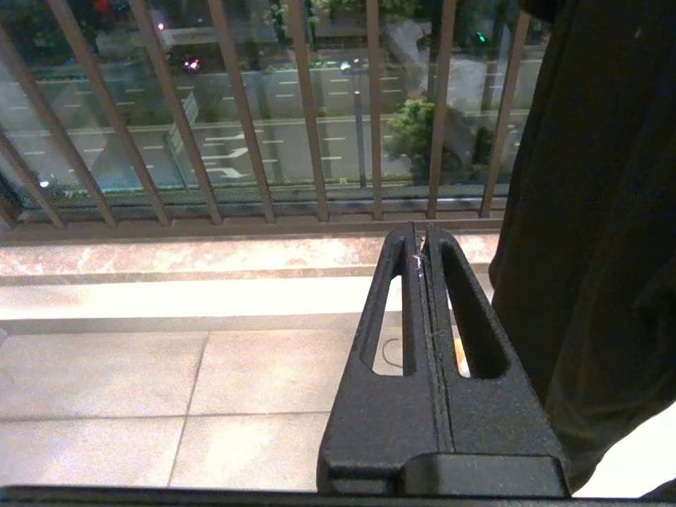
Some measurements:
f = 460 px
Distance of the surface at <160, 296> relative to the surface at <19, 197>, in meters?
0.406
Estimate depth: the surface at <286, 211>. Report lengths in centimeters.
112.9
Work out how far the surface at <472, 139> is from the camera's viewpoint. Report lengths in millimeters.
978
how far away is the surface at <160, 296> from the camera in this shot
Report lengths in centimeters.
124.8
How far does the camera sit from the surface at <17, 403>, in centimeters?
123.8
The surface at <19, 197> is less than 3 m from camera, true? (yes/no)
yes
